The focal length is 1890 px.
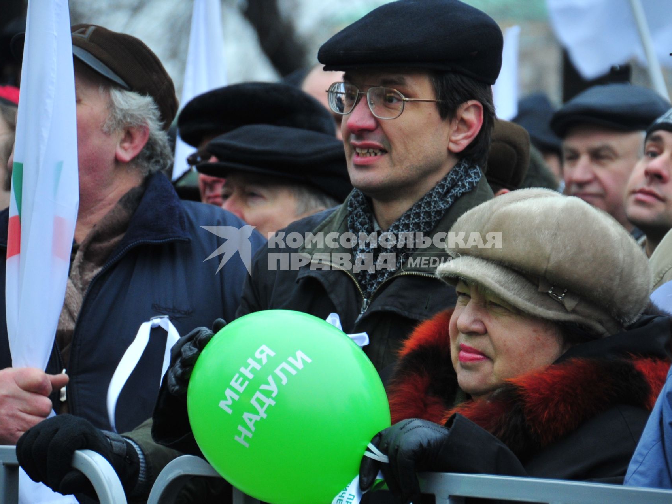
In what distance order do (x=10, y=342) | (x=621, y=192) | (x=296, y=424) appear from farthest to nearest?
(x=621, y=192) → (x=10, y=342) → (x=296, y=424)

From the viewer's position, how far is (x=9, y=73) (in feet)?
49.0

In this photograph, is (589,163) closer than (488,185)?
No

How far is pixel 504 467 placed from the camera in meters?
4.20

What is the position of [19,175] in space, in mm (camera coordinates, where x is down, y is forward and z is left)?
(-250, 6180, 1031)

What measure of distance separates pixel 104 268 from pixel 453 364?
2.20 metres

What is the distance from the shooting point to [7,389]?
19.4 feet

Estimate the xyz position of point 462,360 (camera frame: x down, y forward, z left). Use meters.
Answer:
(0.29, 5.08, -0.34)

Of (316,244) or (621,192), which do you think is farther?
(621,192)

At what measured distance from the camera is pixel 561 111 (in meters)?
12.4

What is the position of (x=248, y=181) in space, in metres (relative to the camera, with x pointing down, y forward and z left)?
(-0.35, 9.36, 0.43)

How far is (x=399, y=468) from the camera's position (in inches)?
157

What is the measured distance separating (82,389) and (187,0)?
20.4 meters

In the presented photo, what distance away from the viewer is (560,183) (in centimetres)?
1350

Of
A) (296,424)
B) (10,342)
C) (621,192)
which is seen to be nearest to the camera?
(296,424)

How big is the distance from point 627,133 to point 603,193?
414 mm

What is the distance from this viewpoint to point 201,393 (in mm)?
4444

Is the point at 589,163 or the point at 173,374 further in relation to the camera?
the point at 589,163

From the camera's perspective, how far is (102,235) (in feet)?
23.7

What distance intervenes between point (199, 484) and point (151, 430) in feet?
1.55

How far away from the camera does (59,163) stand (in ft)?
19.9

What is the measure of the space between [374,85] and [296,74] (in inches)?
363

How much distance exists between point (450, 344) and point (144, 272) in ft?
6.99
